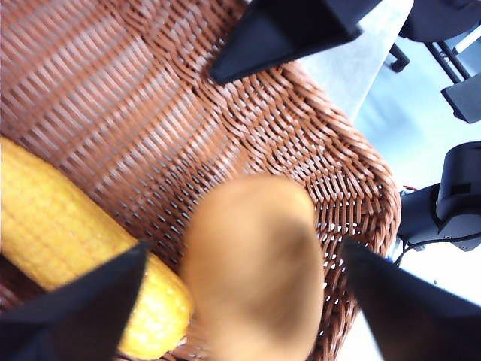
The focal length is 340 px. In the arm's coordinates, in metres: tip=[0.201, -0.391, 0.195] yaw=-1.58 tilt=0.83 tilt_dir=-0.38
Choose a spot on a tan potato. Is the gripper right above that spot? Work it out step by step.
Tan potato: at (255, 270)
Spot straight below the gripper: (209, 268)
Offset right in the picture ≈ 0.020 m
Offset up in the picture ≈ -0.002 m
Picture right, in the arm's axes = (cos(yaw), sin(yaw)) = (cos(-1.58), sin(-1.58)) = (-0.009, -1.000)
Picture up, in the arm's axes = (-sin(yaw), cos(yaw)) = (1.000, -0.009)
Move = offset right × picture right + offset up × picture up = 0.020 × (-0.009, -1.000) + (-0.002) × (1.000, -0.009) = (-0.002, -0.020) m
New position = tip + move = (0.201, -0.391) + (-0.002, -0.020) = (0.199, -0.411) m
Distance to move = √((-0.002)² + (-0.020)²) = 0.02010 m
Lined up (within 0.02 m)? 0.02010 ≥ 0.02, so no
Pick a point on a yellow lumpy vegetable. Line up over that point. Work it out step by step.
Yellow lumpy vegetable: at (67, 233)
Spot straight below the gripper: (209, 268)
Offset right in the picture ≈ -0.070 m
Offset up in the picture ≈ 0.016 m
Picture right, in the arm's axes = (cos(yaw), sin(yaw)) = (cos(-1.58), sin(-1.58)) = (-0.009, -1.000)
Picture up, in the arm's axes = (-sin(yaw), cos(yaw)) = (1.000, -0.009)
Move = offset right × picture right + offset up × picture up = -0.070 × (-0.009, -1.000) + 0.016 × (1.000, -0.009) = (0.017, 0.070) m
New position = tip + move = (0.201, -0.391) + (0.017, 0.070) = (0.218, -0.321) m
Distance to move = √(0.017² + 0.070²) = 0.072 m
Lined up before moving (within 0.02 m)? 0.072 ≥ 0.02, so no
